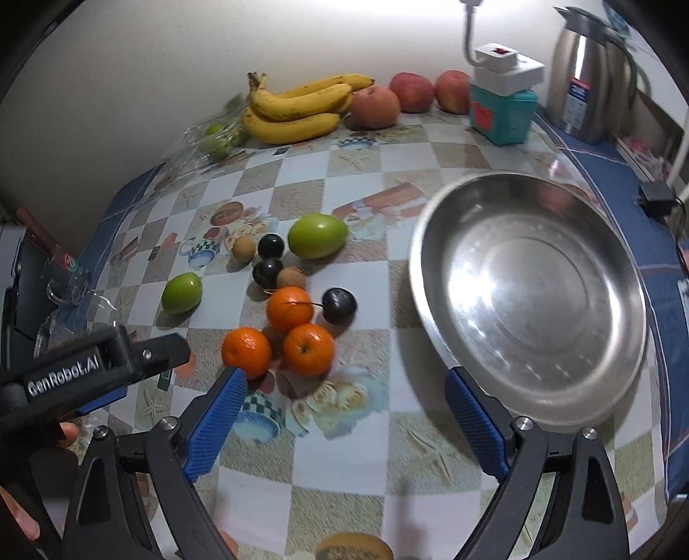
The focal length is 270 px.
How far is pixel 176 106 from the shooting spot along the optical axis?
38.9 cm

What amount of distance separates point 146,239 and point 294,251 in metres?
0.31

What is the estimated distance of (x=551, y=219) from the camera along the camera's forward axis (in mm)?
201

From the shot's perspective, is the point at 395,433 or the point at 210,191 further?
the point at 210,191

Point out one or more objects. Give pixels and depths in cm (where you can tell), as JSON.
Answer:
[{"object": "steel kettle", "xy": [590, 73]}, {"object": "large steel dish", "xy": [532, 297], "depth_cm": 17.9}, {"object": "teal box", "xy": [502, 111], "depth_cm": 22.4}]

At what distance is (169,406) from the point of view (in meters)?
0.20

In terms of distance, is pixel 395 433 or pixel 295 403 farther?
pixel 295 403

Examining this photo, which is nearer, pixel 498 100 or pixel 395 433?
pixel 395 433

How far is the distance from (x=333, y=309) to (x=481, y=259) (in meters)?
0.13

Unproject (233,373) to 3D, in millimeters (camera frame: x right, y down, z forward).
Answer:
(-47, 33, 103)

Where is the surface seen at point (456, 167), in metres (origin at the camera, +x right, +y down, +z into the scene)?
(0.130, -0.148, 0.259)

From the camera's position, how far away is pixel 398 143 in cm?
29.9

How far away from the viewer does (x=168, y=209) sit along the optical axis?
0.36 m

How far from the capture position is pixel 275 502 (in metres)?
0.15

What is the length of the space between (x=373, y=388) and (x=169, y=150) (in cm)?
57.6

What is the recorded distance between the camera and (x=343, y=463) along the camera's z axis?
0.16 metres

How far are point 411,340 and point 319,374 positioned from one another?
0.07 m

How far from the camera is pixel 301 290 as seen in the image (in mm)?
195
